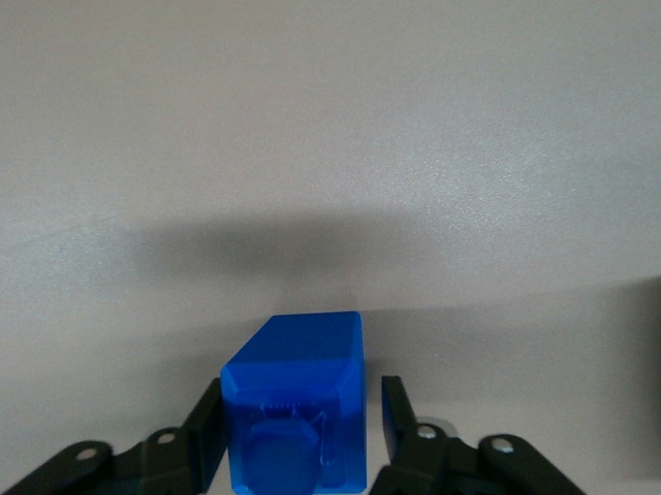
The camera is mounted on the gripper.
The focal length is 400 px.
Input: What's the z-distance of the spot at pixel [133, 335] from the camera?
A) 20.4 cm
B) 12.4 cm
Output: A
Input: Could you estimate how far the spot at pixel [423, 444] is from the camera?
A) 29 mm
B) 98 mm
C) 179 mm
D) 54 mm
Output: B
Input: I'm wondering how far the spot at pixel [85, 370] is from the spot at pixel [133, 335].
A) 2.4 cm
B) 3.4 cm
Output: B
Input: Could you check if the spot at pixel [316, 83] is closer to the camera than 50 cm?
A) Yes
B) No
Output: A
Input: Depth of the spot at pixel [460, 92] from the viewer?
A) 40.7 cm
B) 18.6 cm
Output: B
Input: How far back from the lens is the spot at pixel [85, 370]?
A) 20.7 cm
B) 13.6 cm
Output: A
